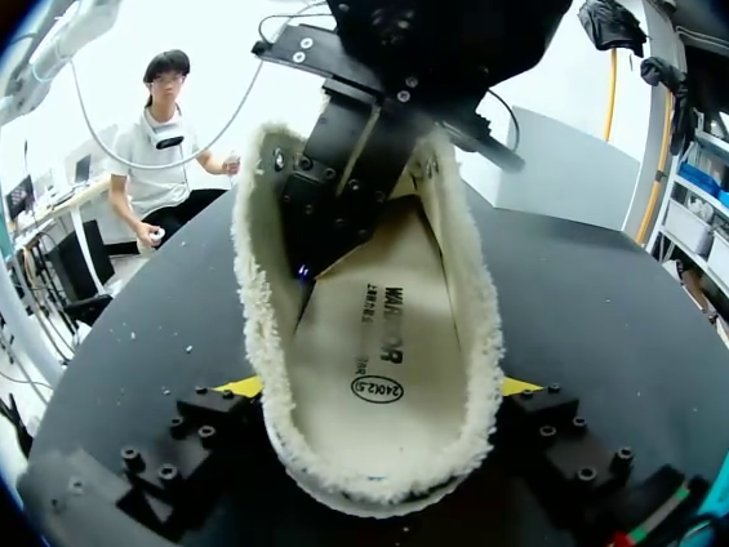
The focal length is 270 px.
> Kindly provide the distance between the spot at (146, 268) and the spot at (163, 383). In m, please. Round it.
0.14 m.
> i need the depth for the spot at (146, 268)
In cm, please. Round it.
19 cm.
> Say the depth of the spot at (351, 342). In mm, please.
104 mm.
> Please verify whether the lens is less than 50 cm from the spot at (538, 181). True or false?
True.
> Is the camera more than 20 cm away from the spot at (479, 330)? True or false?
False.
